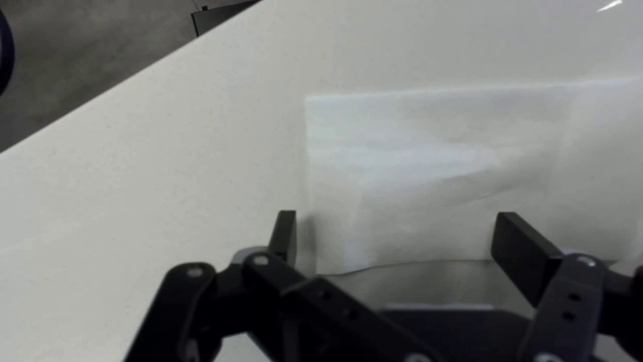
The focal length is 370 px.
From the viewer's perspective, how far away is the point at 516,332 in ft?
0.287

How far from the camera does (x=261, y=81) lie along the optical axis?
16.2 cm

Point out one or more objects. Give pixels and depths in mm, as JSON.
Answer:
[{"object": "crumpled white paper", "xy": [427, 176], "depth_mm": 171}, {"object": "counter", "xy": [176, 166], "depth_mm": 164}]

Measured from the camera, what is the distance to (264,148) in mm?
166

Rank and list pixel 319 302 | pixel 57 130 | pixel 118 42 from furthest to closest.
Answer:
pixel 118 42, pixel 57 130, pixel 319 302

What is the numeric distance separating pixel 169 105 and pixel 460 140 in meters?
0.132

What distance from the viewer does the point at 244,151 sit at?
0.165 m

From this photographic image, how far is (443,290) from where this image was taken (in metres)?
0.180

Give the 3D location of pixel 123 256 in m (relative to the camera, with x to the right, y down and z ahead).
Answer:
(-0.092, 0.034, 0.169)

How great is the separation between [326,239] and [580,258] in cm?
9.8

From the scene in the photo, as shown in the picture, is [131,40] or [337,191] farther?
[131,40]

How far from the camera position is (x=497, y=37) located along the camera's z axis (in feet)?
0.543

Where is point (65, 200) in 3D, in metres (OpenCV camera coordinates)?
(-0.115, 0.008, 0.164)

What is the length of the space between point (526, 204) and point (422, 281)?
61 millimetres

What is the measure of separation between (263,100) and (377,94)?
5.0 cm

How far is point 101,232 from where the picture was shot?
0.167m

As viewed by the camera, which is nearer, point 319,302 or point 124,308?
point 319,302

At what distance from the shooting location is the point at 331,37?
16.1cm
